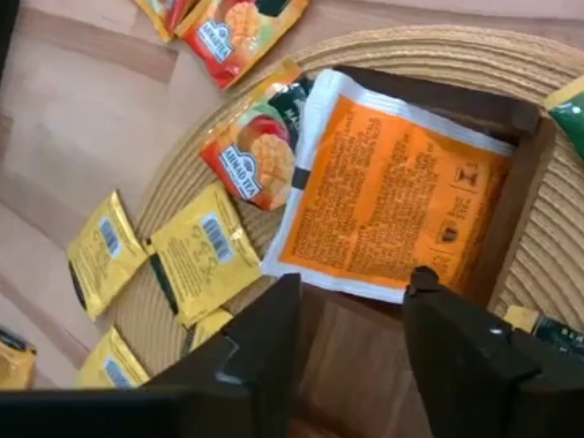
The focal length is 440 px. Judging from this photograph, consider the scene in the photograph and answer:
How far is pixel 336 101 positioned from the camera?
136 millimetres

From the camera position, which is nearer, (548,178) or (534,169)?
(534,169)

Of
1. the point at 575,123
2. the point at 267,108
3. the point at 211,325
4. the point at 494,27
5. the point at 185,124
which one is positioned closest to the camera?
the point at 575,123

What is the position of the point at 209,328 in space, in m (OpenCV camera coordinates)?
(-0.047, 0.063, 0.258)

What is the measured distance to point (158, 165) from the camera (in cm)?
29.2

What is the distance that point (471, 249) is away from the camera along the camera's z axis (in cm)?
14.4

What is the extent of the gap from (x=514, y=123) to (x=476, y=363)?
0.086 m

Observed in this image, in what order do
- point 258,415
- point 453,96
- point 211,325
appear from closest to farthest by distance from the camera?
point 258,415 → point 453,96 → point 211,325

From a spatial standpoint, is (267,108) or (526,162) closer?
(526,162)

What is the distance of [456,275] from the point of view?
14.5cm

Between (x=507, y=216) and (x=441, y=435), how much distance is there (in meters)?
0.081

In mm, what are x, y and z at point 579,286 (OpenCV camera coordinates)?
(113, 27, 165)

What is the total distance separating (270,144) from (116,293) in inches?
5.91

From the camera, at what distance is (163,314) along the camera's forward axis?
0.932 ft

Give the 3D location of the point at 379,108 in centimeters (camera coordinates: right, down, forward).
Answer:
(2.8, -3.5, 13.8)

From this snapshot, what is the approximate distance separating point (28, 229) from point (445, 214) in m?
0.347

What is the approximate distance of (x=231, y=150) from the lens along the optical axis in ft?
0.802

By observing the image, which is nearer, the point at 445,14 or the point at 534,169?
the point at 534,169

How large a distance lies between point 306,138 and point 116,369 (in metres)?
0.232

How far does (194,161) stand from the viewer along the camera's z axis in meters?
0.275

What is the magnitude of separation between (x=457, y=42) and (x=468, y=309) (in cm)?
15.4

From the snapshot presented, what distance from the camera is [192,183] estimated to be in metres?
0.273

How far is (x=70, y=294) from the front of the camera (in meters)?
0.337
